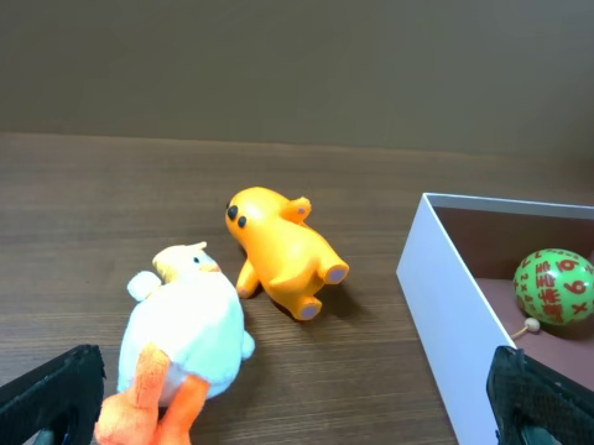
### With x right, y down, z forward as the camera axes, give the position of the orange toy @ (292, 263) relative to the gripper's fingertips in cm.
[-0.3, -0.3, 21.1]

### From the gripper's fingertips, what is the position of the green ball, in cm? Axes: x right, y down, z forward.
[21.2, 1.0, 22.9]

